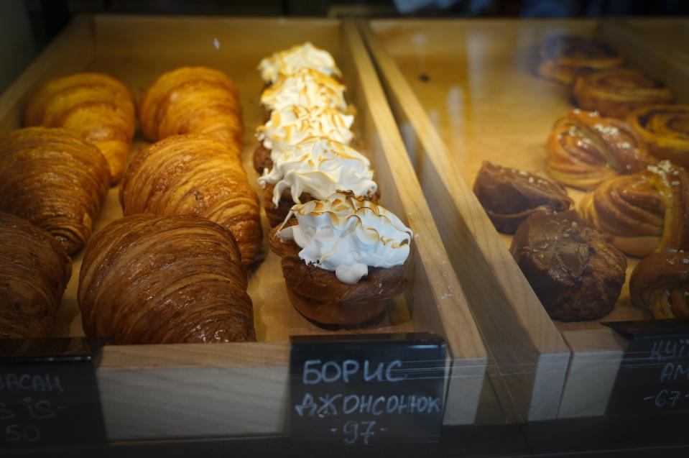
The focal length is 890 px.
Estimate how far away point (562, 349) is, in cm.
46.0
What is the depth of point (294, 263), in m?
0.542
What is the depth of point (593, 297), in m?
0.561
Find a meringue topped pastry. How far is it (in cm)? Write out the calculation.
Location: (347, 236)
Edges: (282, 224), (409, 246)
Apparent span = √((409 - 282)² + (246 - 224)²) = 129 px
True span ≈ 7.6 cm
Depth = focal length × true span / apparent span = 890 × 7.6 / 129 = 52.4 cm
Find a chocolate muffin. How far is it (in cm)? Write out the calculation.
Location: (568, 266)
Edges: (524, 220), (611, 309)
Apparent span = √((611 - 524)² + (309 - 220)²) = 124 px
True span ≈ 7.9 cm
Depth = focal length × true span / apparent span = 890 × 7.9 / 124 = 56.7 cm
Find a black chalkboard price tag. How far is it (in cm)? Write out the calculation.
Location: (366, 389)
Edges: (292, 395), (442, 383)
Apparent span = √((442 - 292)² + (395 - 383)²) = 150 px
True span ≈ 7.7 cm
Depth = focal length × true span / apparent span = 890 × 7.7 / 150 = 45.7 cm
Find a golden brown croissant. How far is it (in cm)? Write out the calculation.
Location: (164, 283)
Edges: (79, 275), (246, 292)
Apparent span = √((246 - 79)² + (292 - 275)²) = 168 px
True span ≈ 9.5 cm
Depth = focal length × true span / apparent span = 890 × 9.5 / 168 = 50.3 cm
